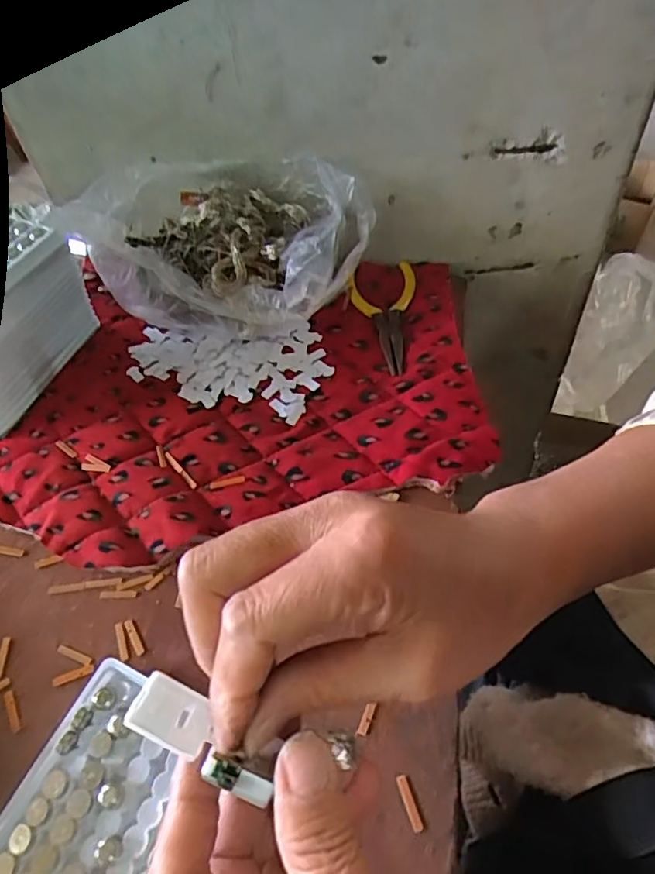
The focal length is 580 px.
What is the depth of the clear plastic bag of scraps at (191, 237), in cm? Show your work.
Edge pixels: (49, 222), (375, 218)
True size ~ 24.0 cm
Size in the image = sqrt((375 - 49)**2 + (222 - 218)**2) = 326 px
Depth = focal length * true size / size in the image = 580 * 24.0 / 326 = 42.7 cm
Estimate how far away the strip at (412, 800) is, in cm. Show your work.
Edge pixels: (400, 775), (420, 833)
True size ~ 2.8 cm
Size in the image = sqrt((420 - 400)**2 + (833 - 775)**2) = 61 px
Depth = focal length * true size / size in the image = 580 * 2.8 / 61 = 26.6 cm
